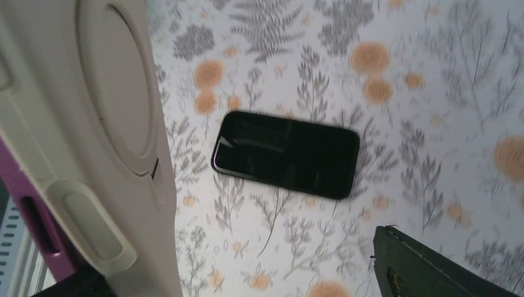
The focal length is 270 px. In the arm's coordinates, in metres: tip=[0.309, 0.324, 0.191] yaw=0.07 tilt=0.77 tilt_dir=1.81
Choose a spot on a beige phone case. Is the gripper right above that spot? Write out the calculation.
Beige phone case: pixel (82, 127)
Going straight down, the gripper lands at: (301, 240)
Offset right in the picture ≈ -0.026 m
Offset up in the picture ≈ 0.023 m
Picture right, in the arm's axes = (cos(yaw), sin(yaw)) = (cos(0.07), sin(0.07)) = (0.998, 0.070)
Picture up, in the arm's axes = (-sin(yaw), cos(yaw)) = (-0.070, 0.998)
Move = offset right * picture right + offset up * picture up = -0.026 * (0.998, 0.070) + 0.023 * (-0.070, 0.998) = (-0.028, 0.021) m
Goal = tip + move = (0.309, 0.324) + (-0.028, 0.021) = (0.281, 0.345) m
Distance to move = sqrt((-0.028)^2 + 0.021^2) = 0.035 m
Lined up (within 0.02 m)? 0.035 >= 0.02, so no
